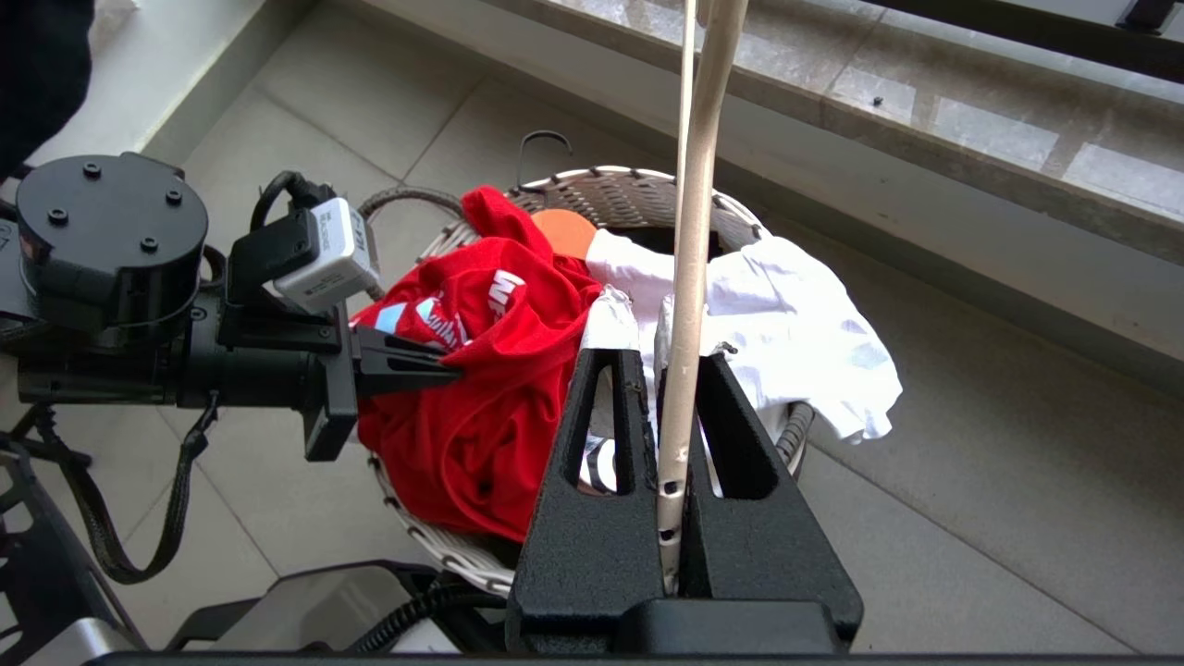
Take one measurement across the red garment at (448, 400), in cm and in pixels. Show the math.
Physical span ≈ 24.6 cm
Endpoints: (414, 513), (509, 202)
Apparent span = √((509 − 414)² + (513 − 202)²) = 325 px
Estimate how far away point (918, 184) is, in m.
0.543
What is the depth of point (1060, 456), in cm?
60.3
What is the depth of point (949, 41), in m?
0.493
